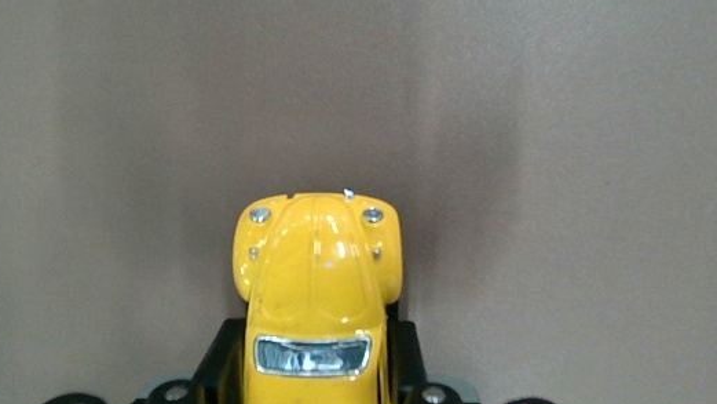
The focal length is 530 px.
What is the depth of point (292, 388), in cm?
12.8
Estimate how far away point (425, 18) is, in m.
0.152
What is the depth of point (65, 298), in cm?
16.8
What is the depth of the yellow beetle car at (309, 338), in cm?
13.2
